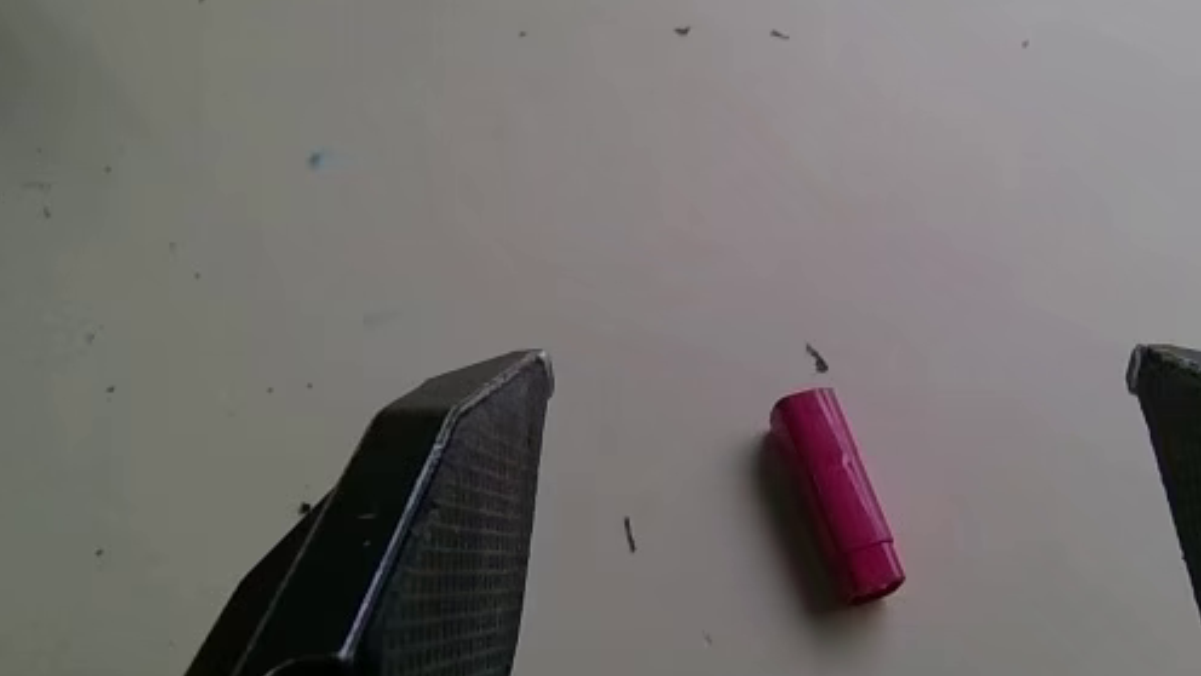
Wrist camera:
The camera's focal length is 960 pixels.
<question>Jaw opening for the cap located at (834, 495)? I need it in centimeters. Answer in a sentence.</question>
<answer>In reality, the cap located at (834, 495) is 1.1 cm wide.</answer>
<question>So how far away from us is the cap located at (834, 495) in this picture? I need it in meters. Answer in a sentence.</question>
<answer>The estimated depth of the cap located at (834, 495) from the camera is 0.145 m.</answer>
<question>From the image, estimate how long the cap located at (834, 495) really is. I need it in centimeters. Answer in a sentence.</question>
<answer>The length of the cap located at (834, 495) is about 3.3 cm.</answer>
